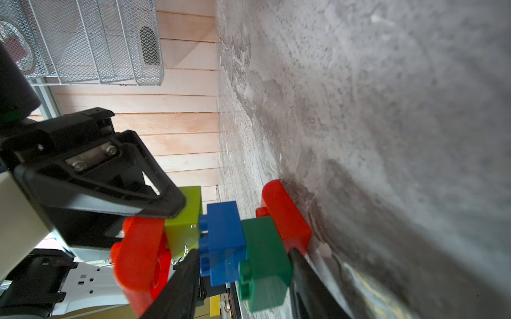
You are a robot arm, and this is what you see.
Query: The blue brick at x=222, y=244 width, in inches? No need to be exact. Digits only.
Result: 1
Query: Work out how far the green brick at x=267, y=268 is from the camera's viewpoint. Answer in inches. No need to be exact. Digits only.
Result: 3
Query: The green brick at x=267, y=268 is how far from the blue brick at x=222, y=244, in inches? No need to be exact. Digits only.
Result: 1
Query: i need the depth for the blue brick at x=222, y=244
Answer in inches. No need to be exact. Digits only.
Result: 3
